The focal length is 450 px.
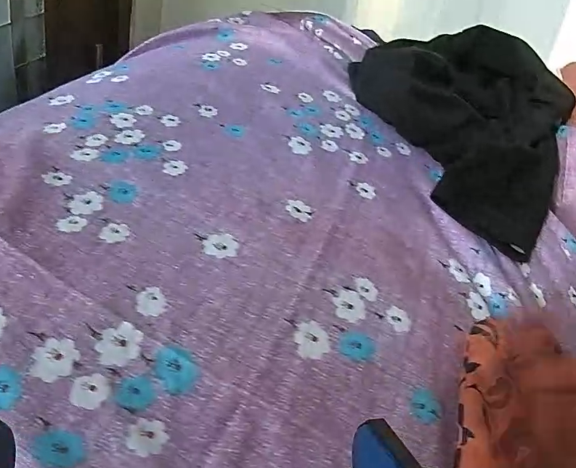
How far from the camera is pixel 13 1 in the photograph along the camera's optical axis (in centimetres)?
58.7

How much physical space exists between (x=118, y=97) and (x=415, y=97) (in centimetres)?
29.5

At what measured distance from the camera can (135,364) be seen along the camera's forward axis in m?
0.200

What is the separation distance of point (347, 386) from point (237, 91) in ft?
1.106

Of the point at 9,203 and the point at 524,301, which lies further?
the point at 524,301

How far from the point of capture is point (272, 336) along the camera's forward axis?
9.55 inches

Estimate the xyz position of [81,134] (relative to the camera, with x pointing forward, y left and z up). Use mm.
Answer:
(342, 169, 89)

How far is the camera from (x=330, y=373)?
23.5cm

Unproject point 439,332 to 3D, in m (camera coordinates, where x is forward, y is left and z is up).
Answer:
(0.286, -0.105, -0.062)

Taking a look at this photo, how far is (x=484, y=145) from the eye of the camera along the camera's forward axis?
1.358 feet

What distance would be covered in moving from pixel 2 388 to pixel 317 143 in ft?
1.122

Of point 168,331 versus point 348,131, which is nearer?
point 168,331

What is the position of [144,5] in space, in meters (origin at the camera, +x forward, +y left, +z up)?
(0.878, 0.287, 0.528)

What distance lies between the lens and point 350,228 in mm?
342

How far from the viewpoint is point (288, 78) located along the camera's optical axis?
51.0 centimetres

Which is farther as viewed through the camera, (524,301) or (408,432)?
(524,301)

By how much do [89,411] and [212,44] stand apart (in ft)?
1.612

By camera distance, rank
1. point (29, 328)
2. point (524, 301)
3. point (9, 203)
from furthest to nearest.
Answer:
point (524, 301), point (9, 203), point (29, 328)

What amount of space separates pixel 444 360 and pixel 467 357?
2.2cm

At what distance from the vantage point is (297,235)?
31.6 cm

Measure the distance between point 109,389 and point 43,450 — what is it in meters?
0.044

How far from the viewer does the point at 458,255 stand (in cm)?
36.5

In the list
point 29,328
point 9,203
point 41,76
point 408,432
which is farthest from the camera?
point 41,76
